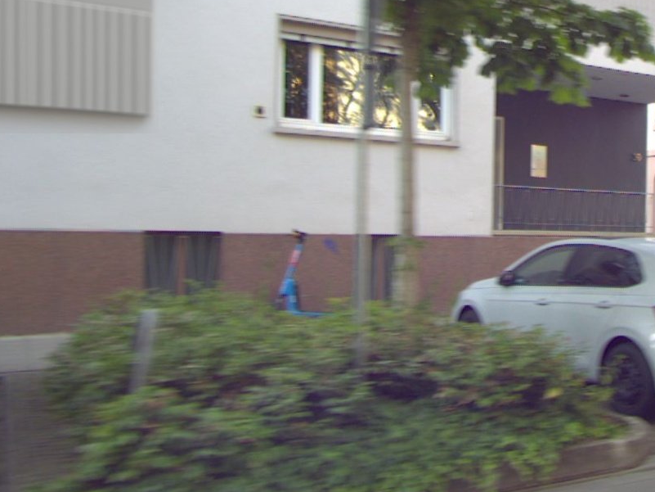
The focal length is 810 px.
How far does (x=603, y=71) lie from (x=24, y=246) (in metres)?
9.71

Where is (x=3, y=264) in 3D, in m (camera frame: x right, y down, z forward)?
(-3.61, 0.19, 10.11)

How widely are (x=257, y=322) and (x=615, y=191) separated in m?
12.5

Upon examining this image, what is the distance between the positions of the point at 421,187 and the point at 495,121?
4.03 metres

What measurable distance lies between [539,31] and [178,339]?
11.7ft

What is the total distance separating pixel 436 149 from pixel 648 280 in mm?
6161

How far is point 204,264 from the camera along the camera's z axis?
11.0m

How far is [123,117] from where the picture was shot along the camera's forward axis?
1053 cm

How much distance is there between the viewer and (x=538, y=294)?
7.29m

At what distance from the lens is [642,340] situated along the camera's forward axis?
19.5 feet

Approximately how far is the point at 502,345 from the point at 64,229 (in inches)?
256

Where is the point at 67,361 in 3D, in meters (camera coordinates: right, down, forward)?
(-1.89, 0.82, 6.53)

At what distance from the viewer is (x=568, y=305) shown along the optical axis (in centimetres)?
684

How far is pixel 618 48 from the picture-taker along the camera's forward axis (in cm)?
624

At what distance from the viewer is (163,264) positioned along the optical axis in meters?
10.9

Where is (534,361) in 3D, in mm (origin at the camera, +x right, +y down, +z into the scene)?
(1372, 740, 5210)

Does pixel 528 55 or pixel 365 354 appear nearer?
pixel 365 354

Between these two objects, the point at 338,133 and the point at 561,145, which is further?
the point at 561,145

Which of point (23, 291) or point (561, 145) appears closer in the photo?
point (23, 291)

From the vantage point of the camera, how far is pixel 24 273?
33.4 feet

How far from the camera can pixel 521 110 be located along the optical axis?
50.5 feet

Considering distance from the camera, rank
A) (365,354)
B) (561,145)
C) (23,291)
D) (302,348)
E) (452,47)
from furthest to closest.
1. (561,145)
2. (23,291)
3. (452,47)
4. (365,354)
5. (302,348)

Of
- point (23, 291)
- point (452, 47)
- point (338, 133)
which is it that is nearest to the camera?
point (452, 47)
